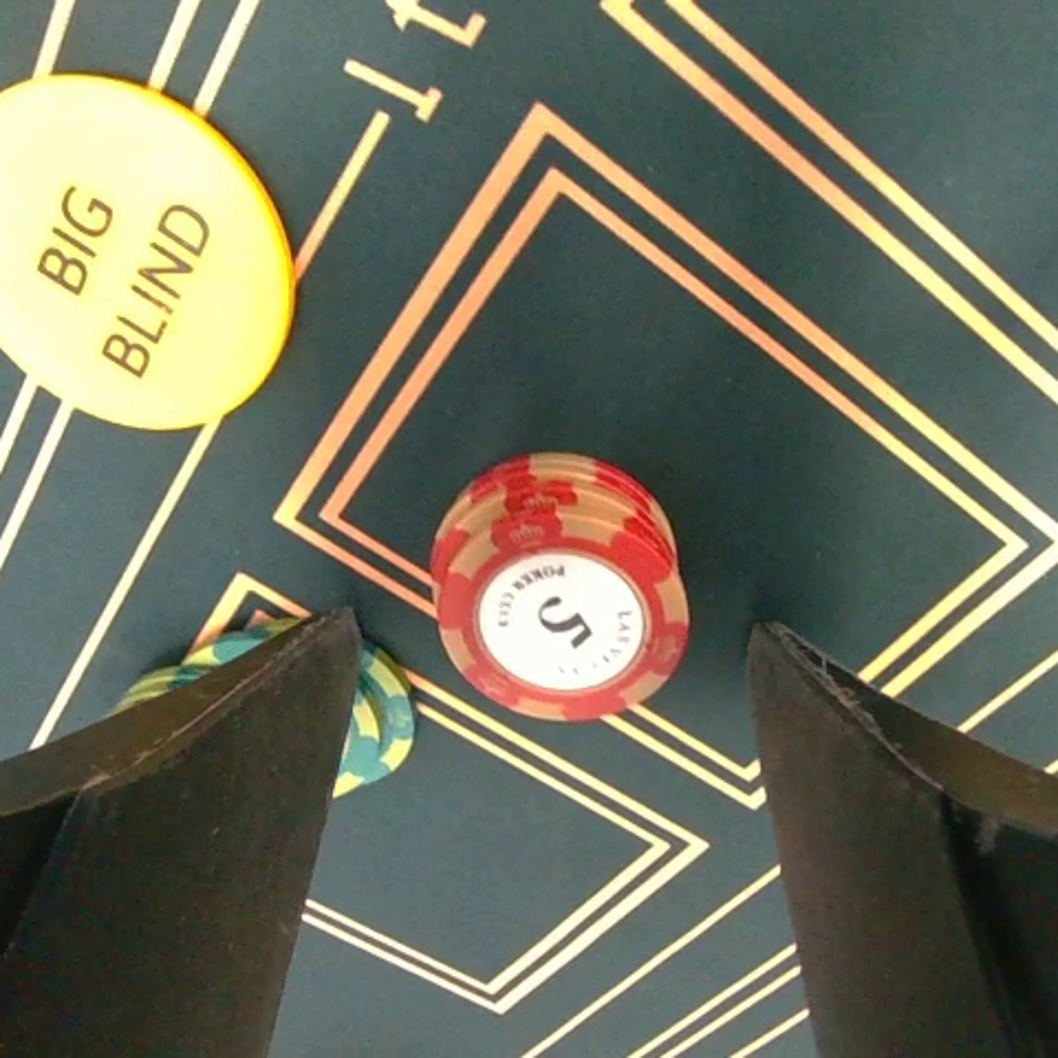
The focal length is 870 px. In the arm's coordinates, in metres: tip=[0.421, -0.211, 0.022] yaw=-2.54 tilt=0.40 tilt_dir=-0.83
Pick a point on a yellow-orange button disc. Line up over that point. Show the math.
Yellow-orange button disc: pixel (120, 243)
Where the gripper would land: (548, 638)
Offset right in the picture ~ -0.060 m
Offset up in the picture ~ 0.065 m
Picture right, in the arm's axes = (cos(yaw), sin(yaw)) = (cos(-2.54), sin(-2.54)) = (-0.824, -0.566)
Picture up, in the arm's axes = (-sin(yaw), cos(yaw)) = (0.566, -0.824)
Move = offset right * picture right + offset up * picture up = -0.060 * (-0.824, -0.566) + 0.065 * (0.566, -0.824) = (0.086, -0.020) m
New position = tip + move = (0.421, -0.211) + (0.086, -0.020) = (0.507, -0.231) m
Length of the move = sqrt(0.086**2 + (-0.020)**2) = 0.088 m
Lined up already (within 0.02 m)? 0.088 >= 0.02, so no
